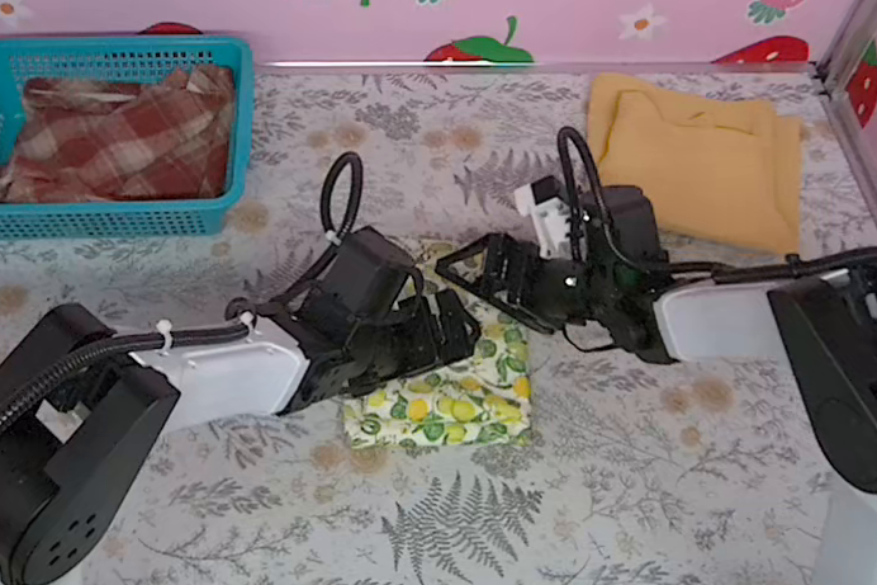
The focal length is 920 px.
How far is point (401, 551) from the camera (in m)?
0.851
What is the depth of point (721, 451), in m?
0.910
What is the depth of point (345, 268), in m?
0.750
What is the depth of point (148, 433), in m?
0.511
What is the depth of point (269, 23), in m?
1.209
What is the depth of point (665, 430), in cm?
92.5
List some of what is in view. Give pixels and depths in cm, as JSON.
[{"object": "red plaid skirt", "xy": [157, 138], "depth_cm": 110.7}]
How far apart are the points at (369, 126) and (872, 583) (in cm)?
74.1
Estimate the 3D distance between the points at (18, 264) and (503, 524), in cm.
59.7
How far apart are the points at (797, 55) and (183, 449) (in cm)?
96.4
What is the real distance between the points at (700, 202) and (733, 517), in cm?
36.5
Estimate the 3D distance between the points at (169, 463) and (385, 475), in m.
0.211
